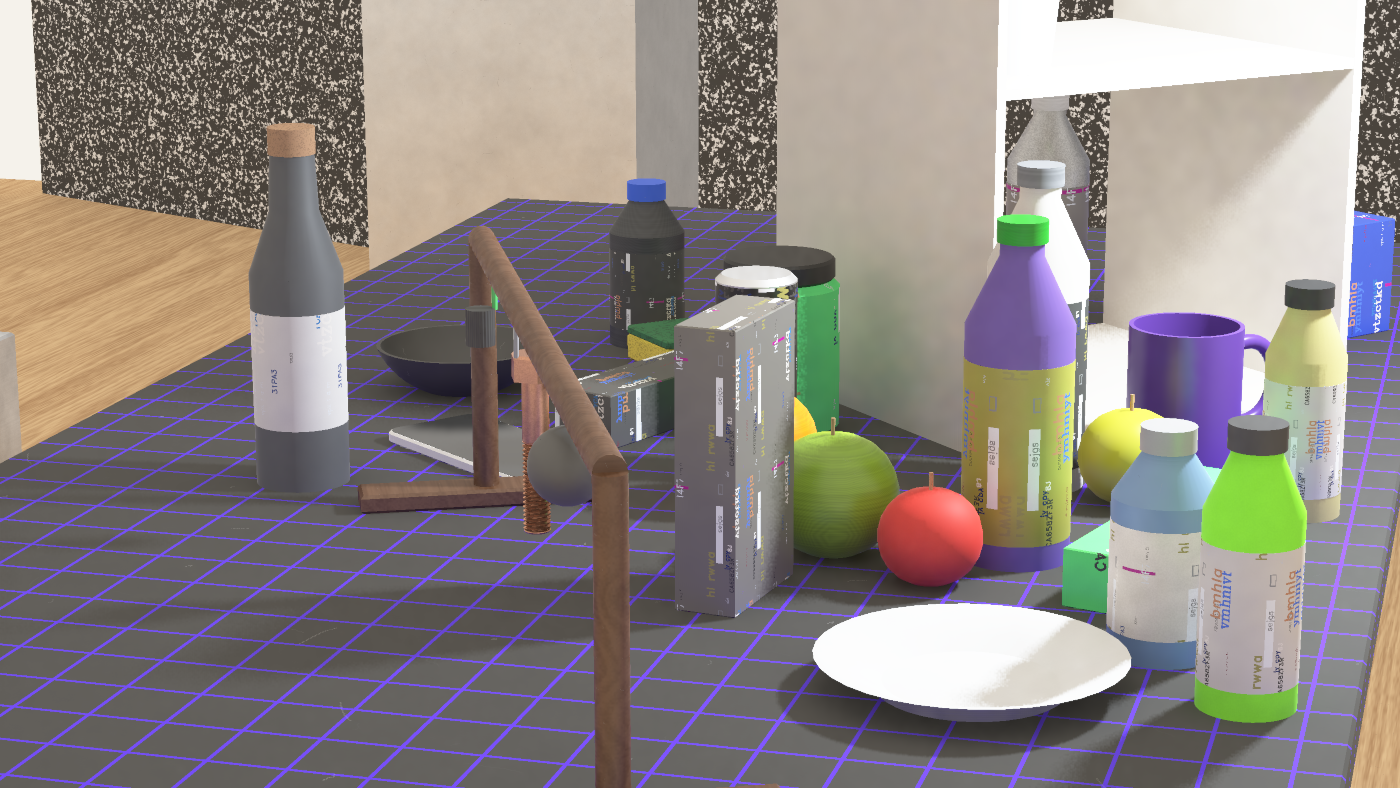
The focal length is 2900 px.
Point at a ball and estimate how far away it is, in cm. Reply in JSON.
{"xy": [558, 469], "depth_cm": 139.8}
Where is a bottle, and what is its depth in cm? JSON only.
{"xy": [298, 329], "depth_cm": 182.7}
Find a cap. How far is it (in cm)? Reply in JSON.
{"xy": [480, 326], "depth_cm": 172.4}
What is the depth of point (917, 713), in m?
1.46
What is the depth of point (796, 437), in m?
1.79
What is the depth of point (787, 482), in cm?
166.3
